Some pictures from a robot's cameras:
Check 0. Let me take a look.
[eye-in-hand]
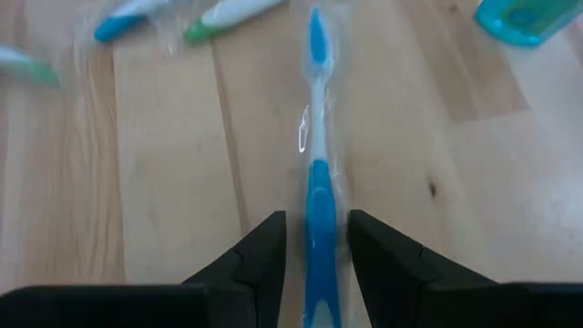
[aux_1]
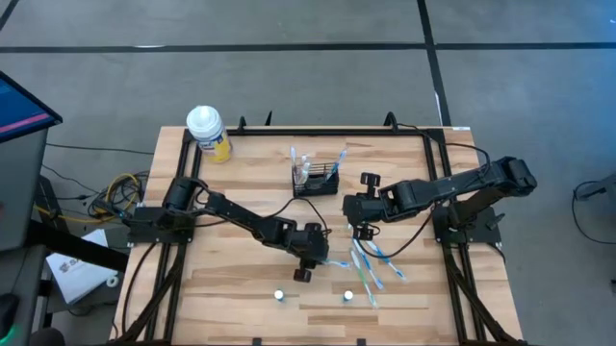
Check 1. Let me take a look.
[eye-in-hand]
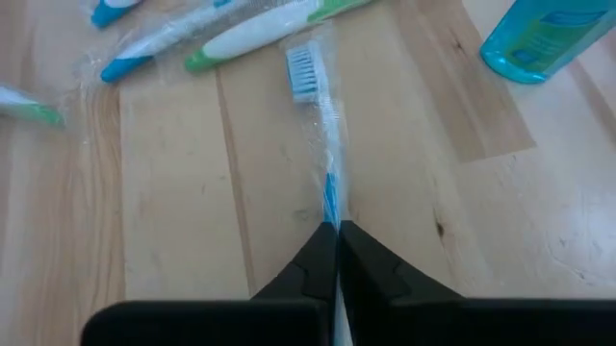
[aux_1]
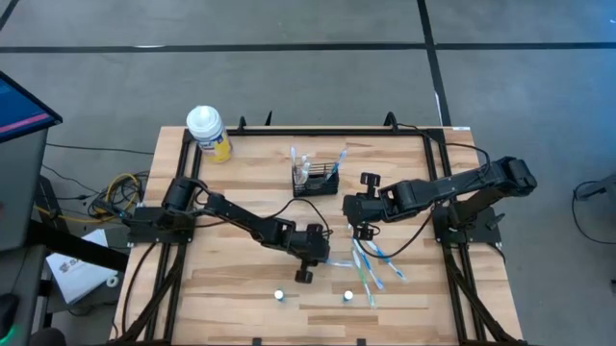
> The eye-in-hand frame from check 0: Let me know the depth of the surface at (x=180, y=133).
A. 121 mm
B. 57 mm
A. 121 mm
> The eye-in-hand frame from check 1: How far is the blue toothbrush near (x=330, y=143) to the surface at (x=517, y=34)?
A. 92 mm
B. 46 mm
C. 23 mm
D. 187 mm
A. 92 mm
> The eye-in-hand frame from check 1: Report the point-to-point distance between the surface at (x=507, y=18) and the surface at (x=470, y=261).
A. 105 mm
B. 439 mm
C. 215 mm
A. 105 mm
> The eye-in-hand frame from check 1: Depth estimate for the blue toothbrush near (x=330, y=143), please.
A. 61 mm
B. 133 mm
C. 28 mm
B. 133 mm
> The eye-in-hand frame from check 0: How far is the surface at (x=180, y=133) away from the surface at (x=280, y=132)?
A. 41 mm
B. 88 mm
A. 41 mm
